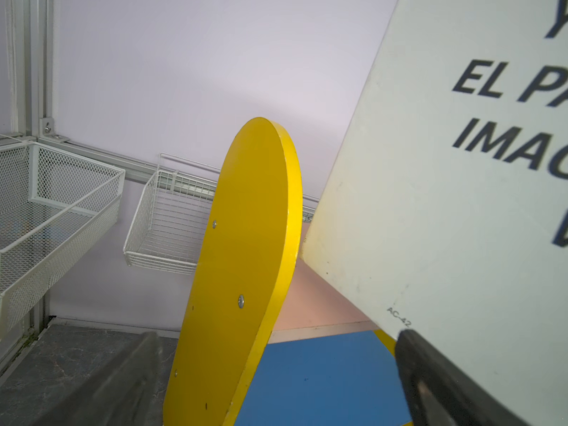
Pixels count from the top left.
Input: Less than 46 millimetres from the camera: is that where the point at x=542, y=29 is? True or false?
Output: false
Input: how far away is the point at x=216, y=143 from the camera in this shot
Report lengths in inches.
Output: 19.0 inches
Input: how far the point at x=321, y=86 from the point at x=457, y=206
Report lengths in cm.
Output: 43.3 centimetres
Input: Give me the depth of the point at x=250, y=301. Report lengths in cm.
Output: 19.2 centimetres
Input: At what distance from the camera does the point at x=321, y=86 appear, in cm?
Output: 48.2 centimetres
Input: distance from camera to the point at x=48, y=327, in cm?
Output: 52.8 centimetres
